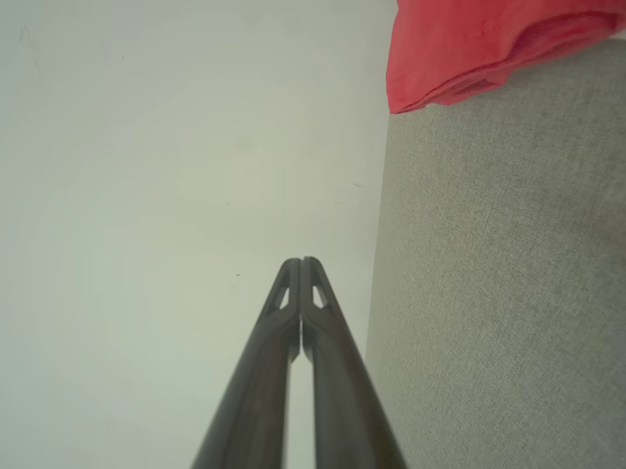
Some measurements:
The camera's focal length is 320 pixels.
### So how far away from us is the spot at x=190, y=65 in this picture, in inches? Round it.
20 in

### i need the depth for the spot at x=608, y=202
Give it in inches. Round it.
5 in

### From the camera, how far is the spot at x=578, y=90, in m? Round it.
0.14 m

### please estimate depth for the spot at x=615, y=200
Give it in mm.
120 mm

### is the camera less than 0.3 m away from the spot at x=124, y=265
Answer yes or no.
no

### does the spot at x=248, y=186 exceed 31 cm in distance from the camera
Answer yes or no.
yes

